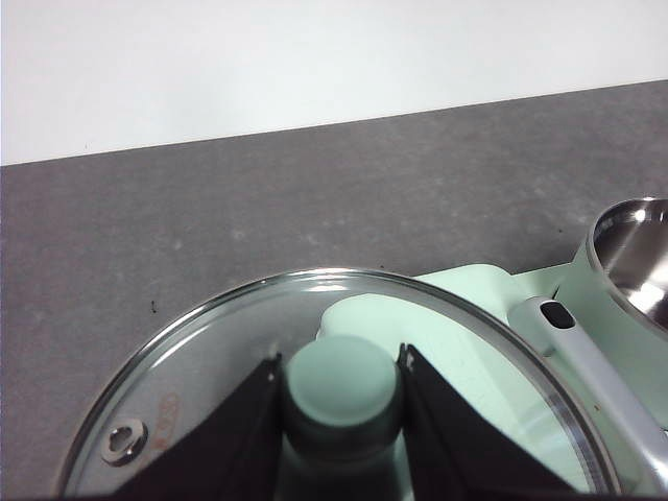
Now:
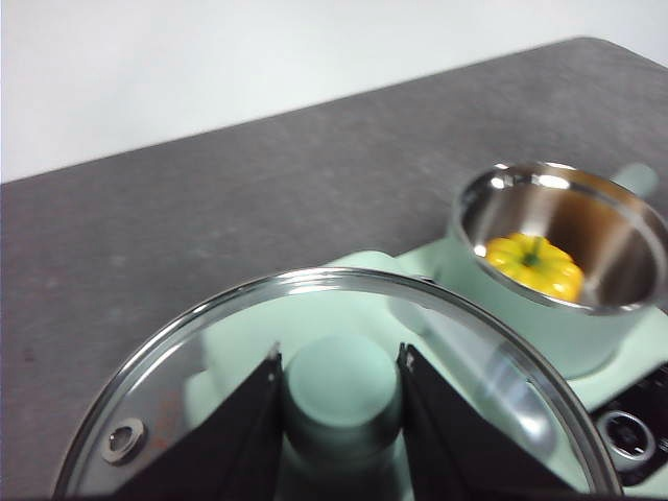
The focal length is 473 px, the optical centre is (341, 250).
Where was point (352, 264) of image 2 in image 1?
[468, 274]
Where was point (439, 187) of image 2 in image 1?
[552, 210]
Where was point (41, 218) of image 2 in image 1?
[170, 185]
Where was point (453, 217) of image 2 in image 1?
[588, 242]
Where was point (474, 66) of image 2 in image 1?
[598, 92]
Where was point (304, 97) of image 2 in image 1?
[420, 103]
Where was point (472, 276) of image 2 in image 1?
[602, 306]
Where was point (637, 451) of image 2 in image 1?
out of view
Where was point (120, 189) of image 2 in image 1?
[241, 169]
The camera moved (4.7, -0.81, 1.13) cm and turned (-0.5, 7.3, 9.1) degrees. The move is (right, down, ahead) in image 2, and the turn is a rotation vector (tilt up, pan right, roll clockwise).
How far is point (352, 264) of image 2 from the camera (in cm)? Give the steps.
Same point in image 1: (468, 274)
Lens distortion: small
With the camera's turn undone = (468, 274) rotated by (0.5, -7.3, -9.1) degrees = (407, 254)
Disparity in x = 407 − 352 = 55 px
Pixels from centre = 407 − 341 = 66 px
Depth = (focal length × move right − pixels from centre × move ahead) ÷ disparity = (473 × 4.7 − 66 × 1.13) ÷ 55 = (2223.1 − 74.58) ÷ 55 = 2148.52 ÷ 55 = 39.1 cm
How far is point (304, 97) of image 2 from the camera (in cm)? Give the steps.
Same point in image 1: (420, 103)
Lens distortion: small
With the camera's turn undone = (420, 103) rotated by (0.5, -7.3, -9.1) degrees = (335, 94)
Disparity in x = 335 − 304 = 31 px
Pixels from centre = 335 − 341 = -6 px
Depth = (focal length × move right − pixels from centre × move ahead) ÷ disparity = (473 × 4.7 − (-6) × 1.13) ÷ 31 = (2223.1 − (-6.78)) ÷ 31 = 2229.88 ÷ 31 = 71.9 cm
